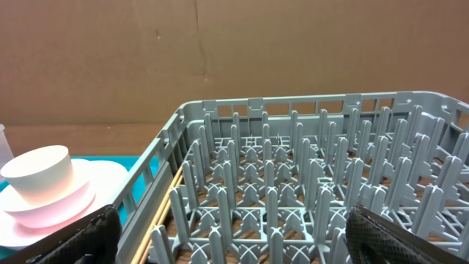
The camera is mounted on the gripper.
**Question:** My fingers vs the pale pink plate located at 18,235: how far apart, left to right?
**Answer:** Roughly 26.9 centimeters left.

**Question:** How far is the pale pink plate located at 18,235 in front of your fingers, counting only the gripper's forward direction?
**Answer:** Approximately 14.1 centimeters.

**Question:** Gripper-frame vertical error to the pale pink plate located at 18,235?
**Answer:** Move 17.1 centimeters down.

